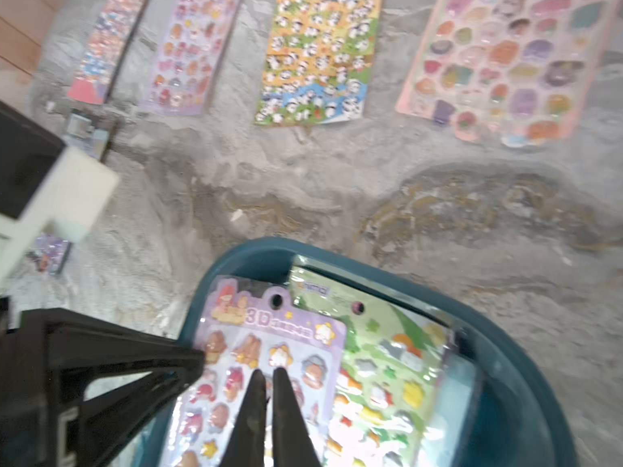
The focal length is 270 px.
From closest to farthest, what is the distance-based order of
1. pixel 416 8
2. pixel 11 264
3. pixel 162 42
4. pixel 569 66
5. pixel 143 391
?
pixel 11 264
pixel 143 391
pixel 569 66
pixel 416 8
pixel 162 42

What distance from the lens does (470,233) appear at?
0.183 meters

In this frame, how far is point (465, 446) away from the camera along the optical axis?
0.450 ft

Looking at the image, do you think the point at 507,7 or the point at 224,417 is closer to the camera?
the point at 224,417

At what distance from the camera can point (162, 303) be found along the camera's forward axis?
23.8 centimetres

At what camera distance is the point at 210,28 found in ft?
0.935

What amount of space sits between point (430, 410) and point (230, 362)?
10.1 cm

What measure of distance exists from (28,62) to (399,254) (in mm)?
657

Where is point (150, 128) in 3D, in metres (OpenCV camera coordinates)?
(-0.186, -0.113, 0.287)

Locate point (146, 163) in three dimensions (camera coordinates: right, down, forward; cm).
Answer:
(-18.5, -7.4, 27.8)

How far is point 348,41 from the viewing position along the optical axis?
230 mm

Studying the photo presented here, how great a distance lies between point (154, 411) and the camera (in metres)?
0.131

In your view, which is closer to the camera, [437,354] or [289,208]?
[437,354]

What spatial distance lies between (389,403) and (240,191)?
0.588 feet

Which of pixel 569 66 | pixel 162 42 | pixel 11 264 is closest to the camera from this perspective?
pixel 11 264

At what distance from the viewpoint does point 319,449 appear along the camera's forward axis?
72 mm

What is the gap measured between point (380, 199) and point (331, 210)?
0.117 ft

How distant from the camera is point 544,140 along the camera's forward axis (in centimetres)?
18.1

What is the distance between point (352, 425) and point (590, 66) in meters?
0.230

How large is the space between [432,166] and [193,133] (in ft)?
0.727

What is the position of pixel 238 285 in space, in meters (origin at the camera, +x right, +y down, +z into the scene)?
(-0.043, 0.028, 0.151)

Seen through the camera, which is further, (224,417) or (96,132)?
(96,132)

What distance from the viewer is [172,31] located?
1.001 feet
